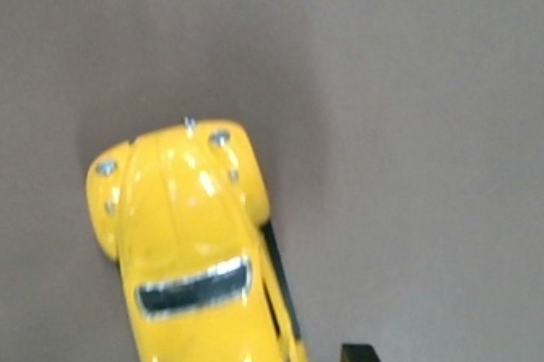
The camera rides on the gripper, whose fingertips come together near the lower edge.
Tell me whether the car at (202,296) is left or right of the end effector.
right

